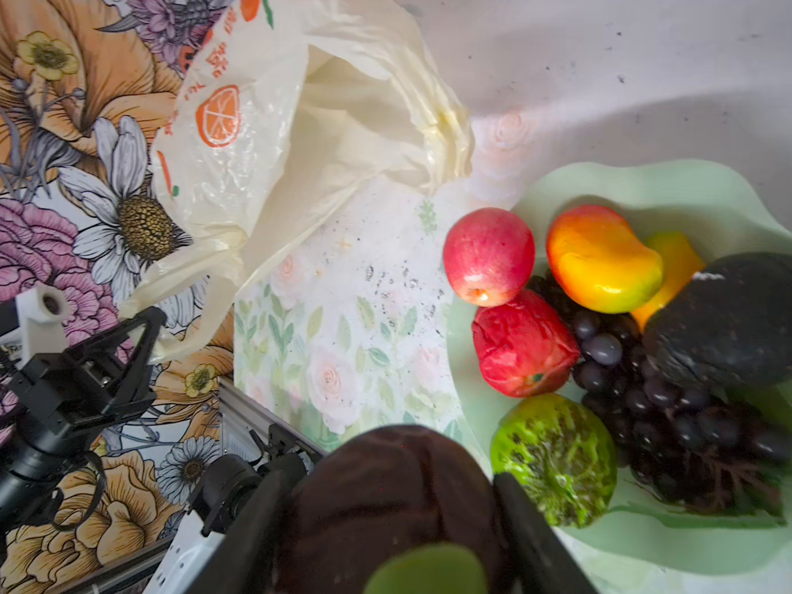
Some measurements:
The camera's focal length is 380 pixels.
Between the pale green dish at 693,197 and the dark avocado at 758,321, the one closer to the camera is the dark avocado.
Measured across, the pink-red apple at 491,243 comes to 5.8 centimeters.
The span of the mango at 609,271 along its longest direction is 6.9 centimeters.
